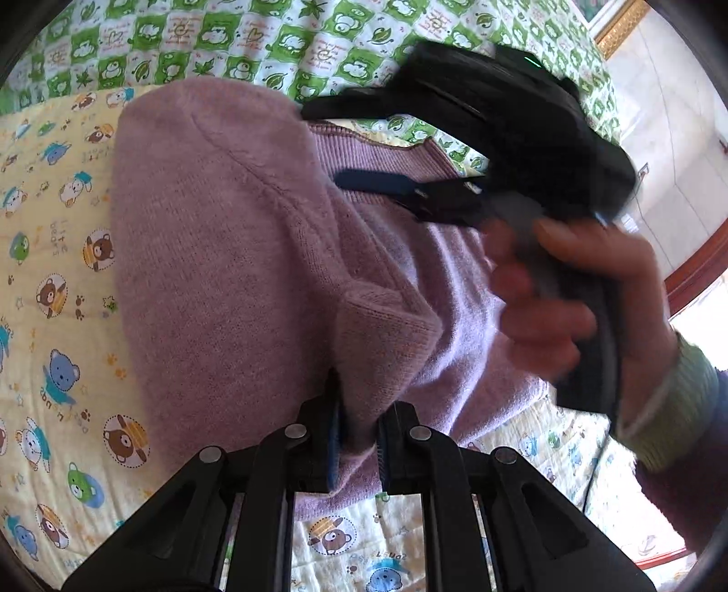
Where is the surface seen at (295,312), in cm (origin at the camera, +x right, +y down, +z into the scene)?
(-2.8, 0.3, 12.4)

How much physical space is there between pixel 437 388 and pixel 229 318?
123 millimetres

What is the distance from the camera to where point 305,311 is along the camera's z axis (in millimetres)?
124

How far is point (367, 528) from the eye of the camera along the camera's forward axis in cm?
13.9

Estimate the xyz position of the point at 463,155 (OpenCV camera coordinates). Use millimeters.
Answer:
(164, -235, 373)

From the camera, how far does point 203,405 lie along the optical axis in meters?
0.102

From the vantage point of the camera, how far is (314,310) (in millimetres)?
124

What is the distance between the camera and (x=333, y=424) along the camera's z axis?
76mm

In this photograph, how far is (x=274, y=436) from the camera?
0.068 m

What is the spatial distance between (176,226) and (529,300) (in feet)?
0.535

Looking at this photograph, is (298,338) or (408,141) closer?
(298,338)

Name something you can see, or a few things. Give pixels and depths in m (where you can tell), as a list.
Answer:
- mauve knitted sweater (219, 255): 0.119 m
- ribbed hem (387, 150)
- yellow bear-print sheet (55, 283)

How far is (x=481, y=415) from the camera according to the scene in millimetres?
170

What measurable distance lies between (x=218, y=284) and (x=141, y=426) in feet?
0.264

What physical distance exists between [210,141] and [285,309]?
0.116m

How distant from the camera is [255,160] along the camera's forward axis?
0.139 metres

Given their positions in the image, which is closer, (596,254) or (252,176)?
(596,254)

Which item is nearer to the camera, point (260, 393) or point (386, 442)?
point (386, 442)
